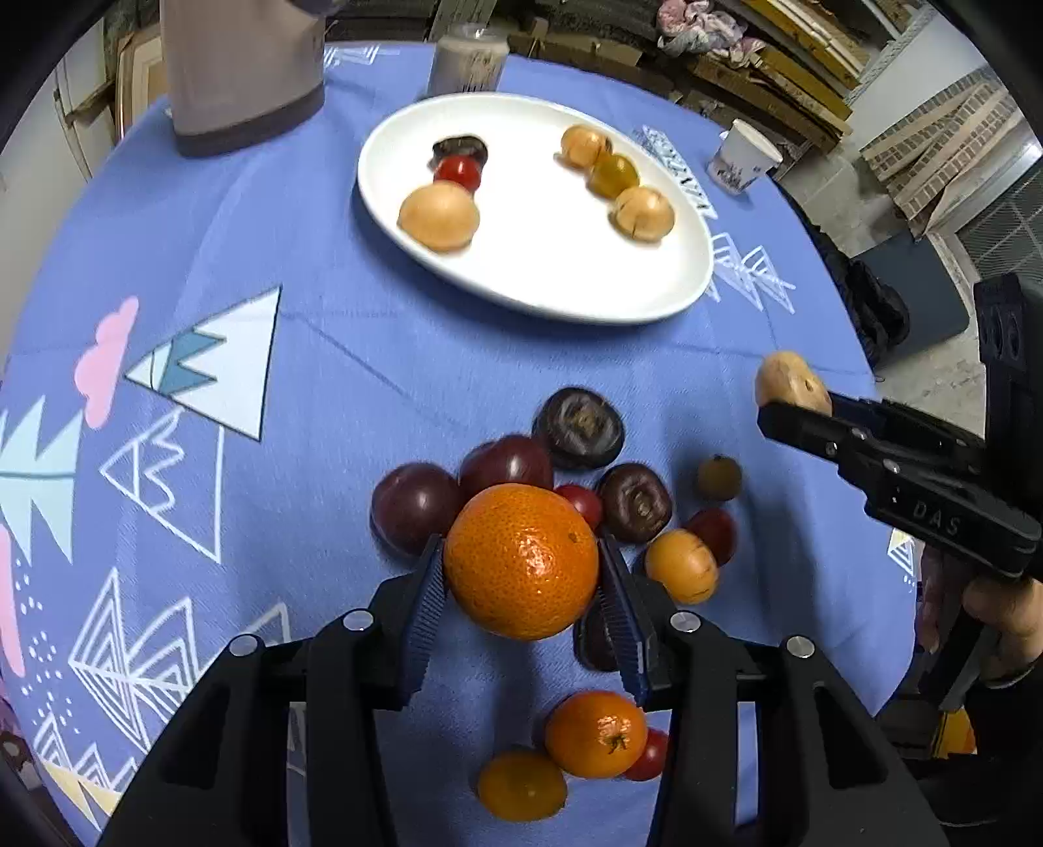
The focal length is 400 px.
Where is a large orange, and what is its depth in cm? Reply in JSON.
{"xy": [519, 565], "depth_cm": 9.6}
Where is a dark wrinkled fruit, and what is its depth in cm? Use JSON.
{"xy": [635, 498], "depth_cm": 18.9}
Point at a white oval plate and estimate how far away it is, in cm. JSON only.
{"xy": [545, 251], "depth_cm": 23.5}
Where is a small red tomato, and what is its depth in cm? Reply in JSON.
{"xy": [457, 169], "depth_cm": 20.5}
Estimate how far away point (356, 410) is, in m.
0.180
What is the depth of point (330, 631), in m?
0.070
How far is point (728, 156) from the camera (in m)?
0.334
